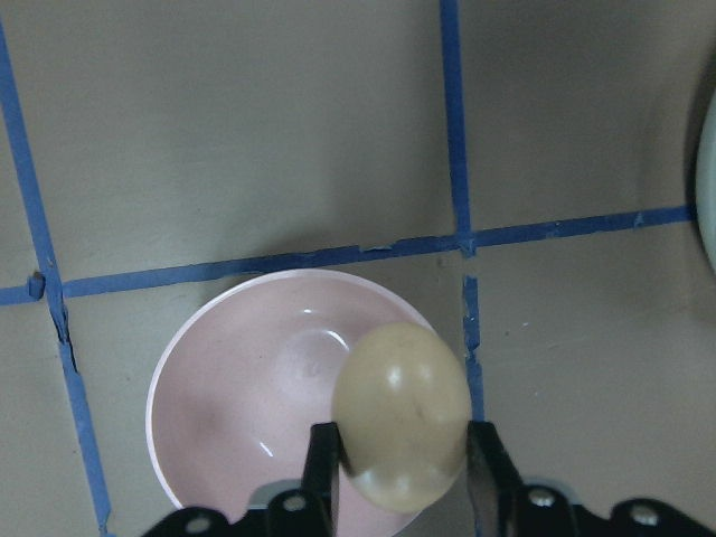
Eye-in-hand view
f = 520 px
Which of the point at column 140, row 382 and the point at column 434, row 459 is at the front, depth-wise?
[A] the point at column 140, row 382
[B] the point at column 434, row 459
Answer: [B]
How much distance separates the camera from the point at column 102, row 191?
[A] 29.1 cm
[B] 44.8 cm
[C] 69.0 cm
[D] 106.1 cm
Answer: [A]
What's the depth to the point at column 140, row 471?
[A] 16.8 cm
[B] 62.2 cm
[C] 32.3 cm
Answer: [C]
